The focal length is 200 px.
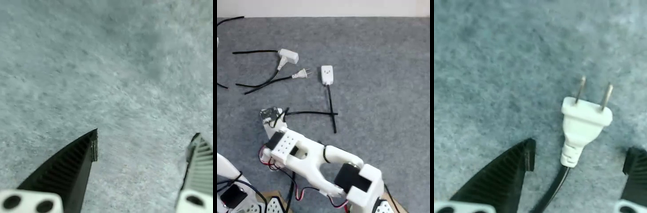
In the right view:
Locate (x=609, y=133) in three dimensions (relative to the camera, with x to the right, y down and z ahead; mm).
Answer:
(39, 15, 111)

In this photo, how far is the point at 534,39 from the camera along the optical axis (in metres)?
0.091

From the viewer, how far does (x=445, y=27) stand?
90mm

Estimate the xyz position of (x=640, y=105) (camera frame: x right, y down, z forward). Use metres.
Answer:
(0.052, 0.000, 0.103)

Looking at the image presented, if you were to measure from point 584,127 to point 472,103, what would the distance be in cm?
6.0

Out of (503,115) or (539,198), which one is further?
(539,198)

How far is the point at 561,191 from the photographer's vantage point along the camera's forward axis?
12.9 centimetres

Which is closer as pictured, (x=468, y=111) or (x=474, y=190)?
(x=474, y=190)

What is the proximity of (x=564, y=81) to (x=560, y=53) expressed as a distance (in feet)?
0.045

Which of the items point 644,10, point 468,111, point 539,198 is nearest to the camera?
point 644,10

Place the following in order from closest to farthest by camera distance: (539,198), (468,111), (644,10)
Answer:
(644,10) < (468,111) < (539,198)

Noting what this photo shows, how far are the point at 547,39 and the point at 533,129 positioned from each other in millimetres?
48

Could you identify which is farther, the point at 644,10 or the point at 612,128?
the point at 612,128

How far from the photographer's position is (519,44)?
0.092m

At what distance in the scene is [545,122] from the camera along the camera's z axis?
10.9 cm

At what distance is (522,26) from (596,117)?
56 mm

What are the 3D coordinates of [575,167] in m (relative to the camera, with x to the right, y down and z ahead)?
(0.021, 0.037, 0.121)

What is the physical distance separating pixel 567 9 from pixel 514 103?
0.050 meters

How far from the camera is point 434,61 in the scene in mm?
97

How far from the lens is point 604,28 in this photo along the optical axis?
0.088 metres

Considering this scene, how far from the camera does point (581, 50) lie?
93 mm

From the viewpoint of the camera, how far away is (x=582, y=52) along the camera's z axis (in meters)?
0.093

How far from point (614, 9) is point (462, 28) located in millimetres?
67
